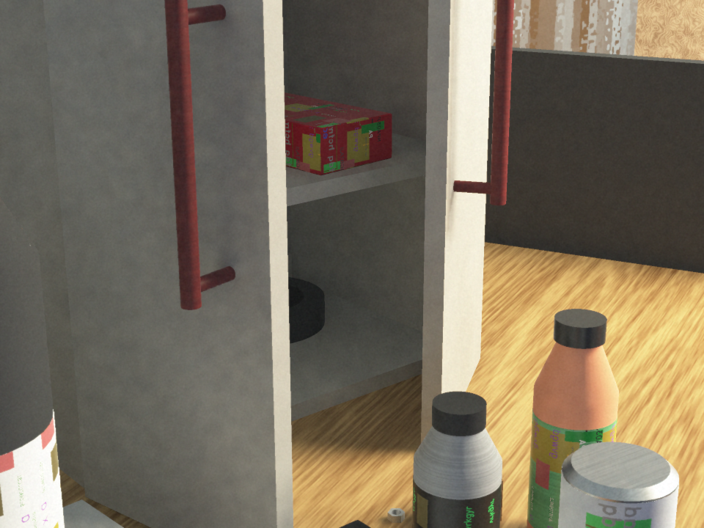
I'm wondering how far the bottle at (457, 467) is from the nut at (396, 515). -> 121 mm.
Please tell me whether the nut at (396, 515) or the bottle at (457, 467) is farther from the camera. -> The nut.
Estimate the distance between the camera and point (639, 438). -> 867 mm.
Point (254, 468) and point (589, 90): which is further from the camera? -> Point (589, 90).
Which of point (211, 67) and point (490, 97) is at the greater distance from the camera? -> Point (490, 97).
